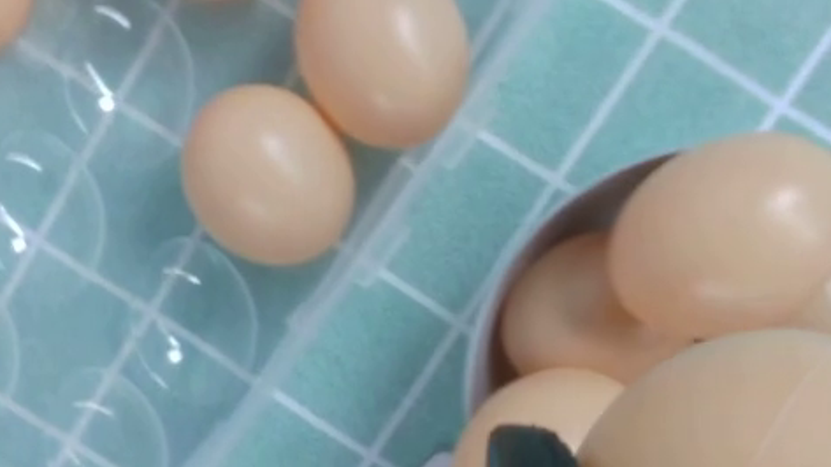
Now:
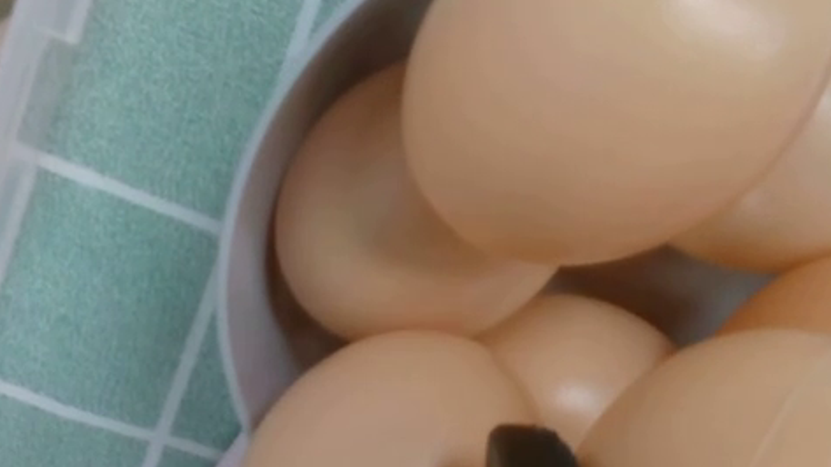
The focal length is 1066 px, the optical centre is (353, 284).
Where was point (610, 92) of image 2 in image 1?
[734, 236]
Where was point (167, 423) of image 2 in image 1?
[379, 446]
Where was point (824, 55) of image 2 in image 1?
out of view
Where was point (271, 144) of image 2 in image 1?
[526, 253]
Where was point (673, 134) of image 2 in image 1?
[762, 264]
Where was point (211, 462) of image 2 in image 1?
out of view
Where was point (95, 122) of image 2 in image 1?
[396, 238]
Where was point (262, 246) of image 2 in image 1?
[497, 318]
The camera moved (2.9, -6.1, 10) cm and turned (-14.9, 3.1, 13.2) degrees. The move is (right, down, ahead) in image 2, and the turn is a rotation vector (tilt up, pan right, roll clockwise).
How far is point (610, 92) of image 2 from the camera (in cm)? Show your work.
Same point in image 1: (734, 236)
Lens distortion: small
With the camera's turn undone = (734, 236) rotated by (14.9, -3.1, -13.2) degrees = (636, -131)
Disparity in y = -131 - 92 = -223 px
Pixels from centre = -131 - 284 = -415 px
Depth = (focal length × move down - pixels from centre × move ahead) / disparity = (1066 × (-6.1) - (-415) × 10) / (-223) = (-6502.6 - (-4150)) / (-223) = -2352.6 / (-223) = 10.5 cm
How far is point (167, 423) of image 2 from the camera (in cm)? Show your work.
Same point in image 1: (379, 446)
Lens distortion: small
With the camera's turn undone = (379, 446) rotated by (14.9, -3.1, -13.2) degrees = (326, 166)
Disparity in y = 166 - 423 = -257 px
Pixels from centre = 166 - 284 = -118 px
Depth = (focal length × move down - pixels from centre × move ahead) / disparity = (1066 × (-6.1) - (-118) × 10) / (-257) = (-6502.6 - (-1180)) / (-257) = -5322.6 / (-257) = 20.7 cm
